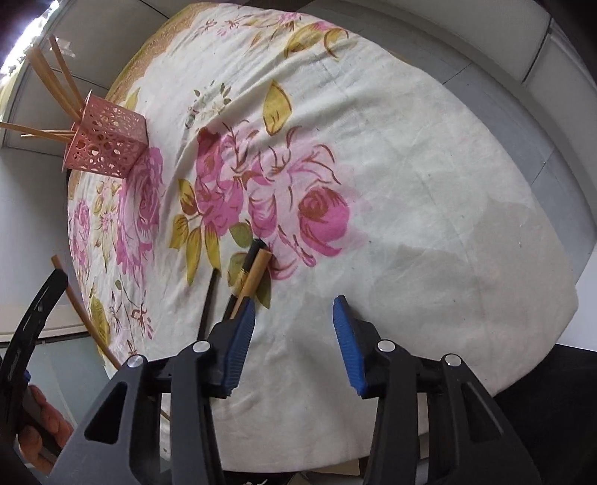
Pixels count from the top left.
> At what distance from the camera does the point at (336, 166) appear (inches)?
5.1 inches
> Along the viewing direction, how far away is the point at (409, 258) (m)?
0.111 metres
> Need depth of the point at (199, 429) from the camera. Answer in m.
0.041 metres
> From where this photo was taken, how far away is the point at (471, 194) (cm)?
9.5 centimetres
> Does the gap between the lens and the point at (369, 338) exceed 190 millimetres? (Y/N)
N
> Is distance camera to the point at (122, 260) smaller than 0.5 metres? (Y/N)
Y
